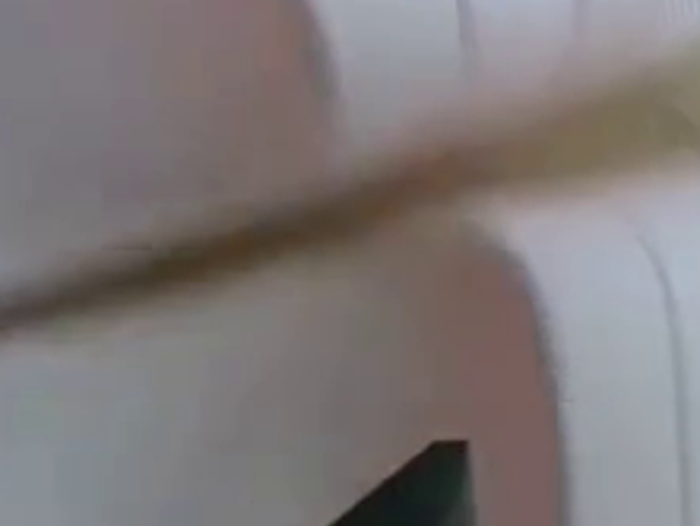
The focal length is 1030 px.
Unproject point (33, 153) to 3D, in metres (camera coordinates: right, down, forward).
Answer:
(-0.062, -0.022, 0.225)

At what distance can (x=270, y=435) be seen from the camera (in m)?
0.232

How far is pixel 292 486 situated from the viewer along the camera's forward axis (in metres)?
0.232

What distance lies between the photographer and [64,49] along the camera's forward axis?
8.77 inches

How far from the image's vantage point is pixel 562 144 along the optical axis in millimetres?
251

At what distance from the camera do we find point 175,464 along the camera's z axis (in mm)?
229

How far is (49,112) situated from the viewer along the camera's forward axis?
0.735 ft

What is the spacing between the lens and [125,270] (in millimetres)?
231

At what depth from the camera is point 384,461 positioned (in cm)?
23.5

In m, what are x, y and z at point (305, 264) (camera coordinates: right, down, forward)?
(-0.009, 0.001, 0.237)

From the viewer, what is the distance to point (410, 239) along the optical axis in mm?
240

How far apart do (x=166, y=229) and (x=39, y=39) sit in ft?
0.145

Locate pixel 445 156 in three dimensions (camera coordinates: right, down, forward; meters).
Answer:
(0.023, -0.025, 0.246)
